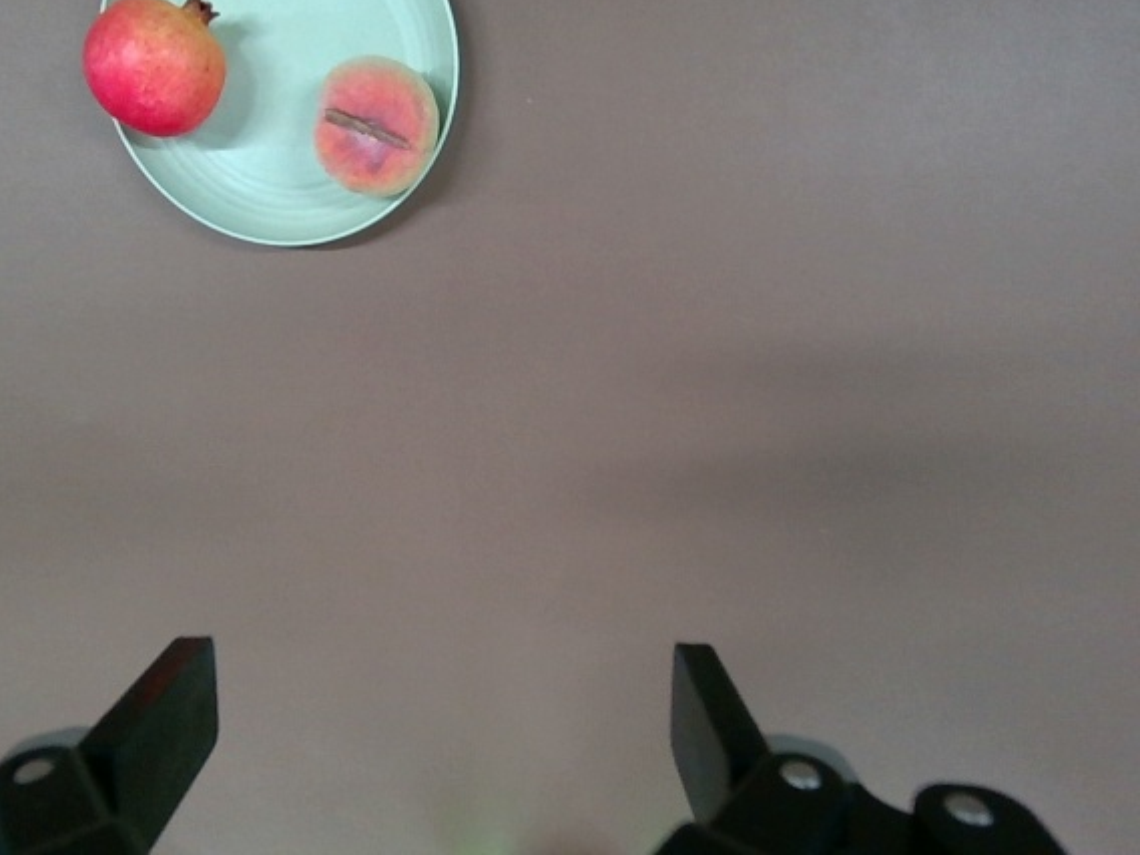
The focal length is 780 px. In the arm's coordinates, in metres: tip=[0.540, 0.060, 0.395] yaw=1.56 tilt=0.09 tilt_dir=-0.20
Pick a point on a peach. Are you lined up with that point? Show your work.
Peach: pixel (380, 113)
Spot straight below the gripper: (491, 345)
Gap right in the picture ≈ -0.061 m
Gap up in the picture ≈ 0.150 m
Picture right, in the arm's axes = (cos(yaw), sin(yaw)) = (cos(1.56), sin(1.56)) = (0.011, 1.000)
Picture up, in the arm's axes = (-sin(yaw), cos(yaw)) = (-1.000, 0.011)
Move = gap right × picture right + gap up × picture up = -0.061 × (0.011, 1.000) + 0.150 × (-1.000, 0.011) = (-0.151, -0.059) m
Goal = tip + move = (0.540, 0.060) + (-0.151, -0.059) = (0.389, 0.001) m
Length of the move = √((-0.151)² + (-0.059)²) = 0.162 m
Lined up (within 0.02 m)? 0.162 ≥ 0.02, so no
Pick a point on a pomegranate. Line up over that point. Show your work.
Pomegranate: pixel (151, 51)
Spot straight below the gripper: (491, 345)
Gap right in the picture ≈ -0.186 m
Gap up in the picture ≈ 0.185 m
Picture right, in the arm's axes = (cos(yaw), sin(yaw)) = (cos(1.56), sin(1.56)) = (0.011, 1.000)
Picture up, in the arm's axes = (-sin(yaw), cos(yaw)) = (-1.000, 0.011)
Move = gap right × picture right + gap up × picture up = -0.186 × (0.011, 1.000) + 0.185 × (-1.000, 0.011) = (-0.187, -0.184) m
Goal = tip + move = (0.540, 0.060) + (-0.187, -0.184) = (0.353, -0.124) m
Length of the move = √((-0.187)² + (-0.184)²) = 0.262 m
Lined up to begin with (within 0.02 m)? 0.262 ≥ 0.02, so no
